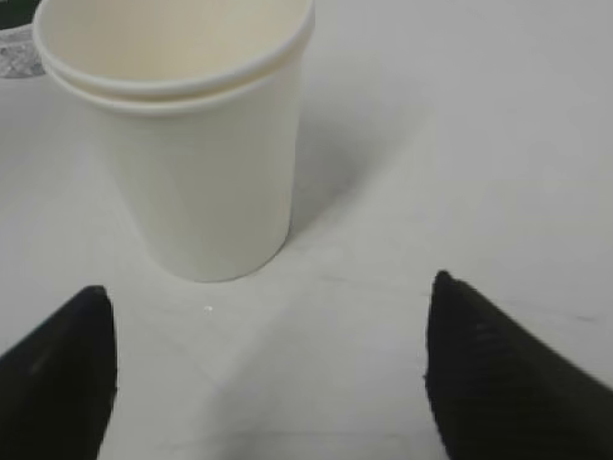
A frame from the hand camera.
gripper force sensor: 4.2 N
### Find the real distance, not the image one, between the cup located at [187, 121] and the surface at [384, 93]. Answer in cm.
14.4 cm.

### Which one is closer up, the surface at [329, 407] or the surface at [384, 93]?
The surface at [329, 407].

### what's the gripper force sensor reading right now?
the gripper force sensor reads 4.2 N.

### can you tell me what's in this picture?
a plain off-white cup stands on a pale surface, with two dark gripper fingers at the bottom and part of something dark and silvery at the top left corner.

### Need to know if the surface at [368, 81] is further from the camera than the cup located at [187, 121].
Yes.

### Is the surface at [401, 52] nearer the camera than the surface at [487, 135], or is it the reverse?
The surface at [487, 135].

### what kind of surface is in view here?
it's a plain, smooth, light grey or whitish surface with some faint marks on it.

